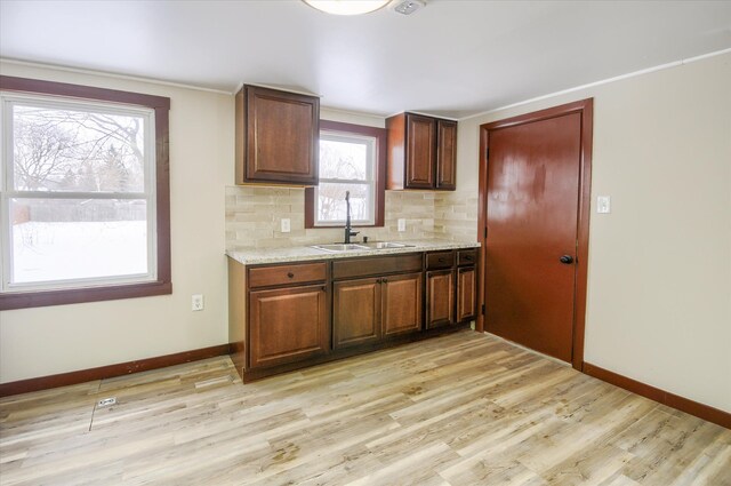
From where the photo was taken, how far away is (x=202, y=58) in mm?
2502

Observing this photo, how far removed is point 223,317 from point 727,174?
356cm

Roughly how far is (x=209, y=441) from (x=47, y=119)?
2339mm

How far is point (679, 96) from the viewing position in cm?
248

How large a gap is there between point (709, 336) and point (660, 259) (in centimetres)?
52

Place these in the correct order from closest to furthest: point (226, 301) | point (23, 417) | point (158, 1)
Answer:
point (158, 1) → point (23, 417) → point (226, 301)

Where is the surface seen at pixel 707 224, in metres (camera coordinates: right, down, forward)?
(2.04, -0.11, 2.37)

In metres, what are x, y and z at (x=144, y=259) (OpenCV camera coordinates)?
(-1.67, 0.12, 3.01)

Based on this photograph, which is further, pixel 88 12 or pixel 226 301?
pixel 226 301

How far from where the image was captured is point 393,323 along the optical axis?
344 cm

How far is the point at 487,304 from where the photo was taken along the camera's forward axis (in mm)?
3924

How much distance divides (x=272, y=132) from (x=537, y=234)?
2.33 meters

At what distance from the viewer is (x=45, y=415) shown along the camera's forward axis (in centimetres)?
236

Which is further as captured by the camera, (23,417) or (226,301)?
(226,301)

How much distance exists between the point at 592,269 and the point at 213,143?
3073 millimetres

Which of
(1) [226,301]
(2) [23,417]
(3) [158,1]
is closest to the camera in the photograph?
(3) [158,1]

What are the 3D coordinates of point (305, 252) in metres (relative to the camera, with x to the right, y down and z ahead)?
(-0.47, 0.07, 3.13)

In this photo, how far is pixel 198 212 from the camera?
313cm

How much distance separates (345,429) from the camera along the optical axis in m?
2.26

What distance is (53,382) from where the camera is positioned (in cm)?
270

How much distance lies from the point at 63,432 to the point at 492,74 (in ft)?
11.3

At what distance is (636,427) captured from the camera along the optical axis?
7.57 ft

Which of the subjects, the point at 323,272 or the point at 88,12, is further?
the point at 323,272
